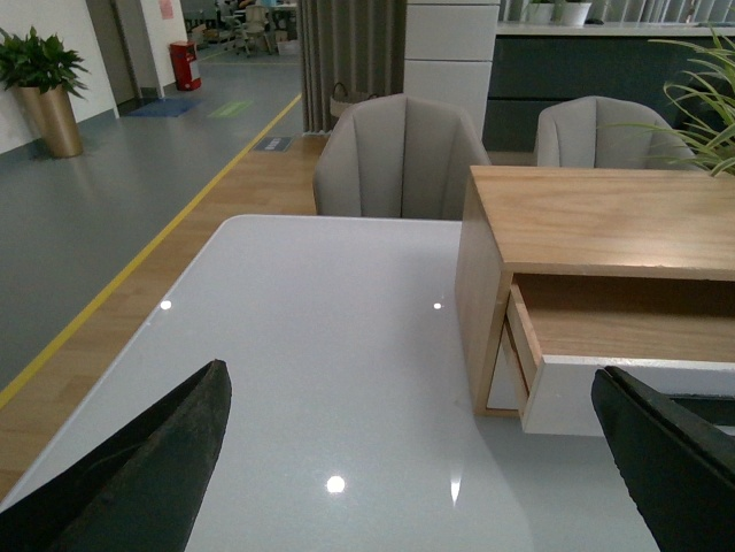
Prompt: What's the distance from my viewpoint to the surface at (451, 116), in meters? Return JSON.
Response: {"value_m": 1.080}

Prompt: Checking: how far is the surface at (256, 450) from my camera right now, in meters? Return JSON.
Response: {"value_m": 0.496}

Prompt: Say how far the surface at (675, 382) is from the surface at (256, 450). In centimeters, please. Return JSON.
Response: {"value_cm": 39.8}

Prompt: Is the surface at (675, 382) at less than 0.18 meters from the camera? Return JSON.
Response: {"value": false}

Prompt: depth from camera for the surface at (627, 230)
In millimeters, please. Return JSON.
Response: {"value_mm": 463}

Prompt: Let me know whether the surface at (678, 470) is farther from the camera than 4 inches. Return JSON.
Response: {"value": false}

